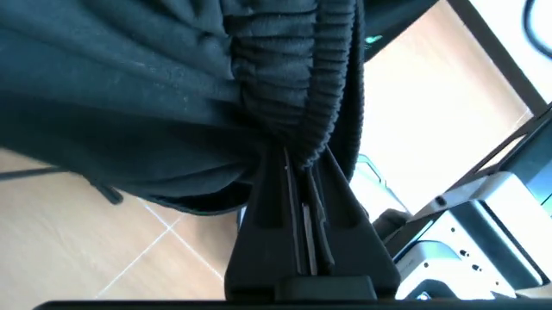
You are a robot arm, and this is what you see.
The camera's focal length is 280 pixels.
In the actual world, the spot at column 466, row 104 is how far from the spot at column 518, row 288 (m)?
1.22 meters
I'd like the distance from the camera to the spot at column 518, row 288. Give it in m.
0.36 meters
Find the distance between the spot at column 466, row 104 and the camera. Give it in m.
1.33 meters
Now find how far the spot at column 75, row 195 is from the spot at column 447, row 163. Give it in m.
1.61 meters
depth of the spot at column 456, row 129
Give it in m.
1.32 meters
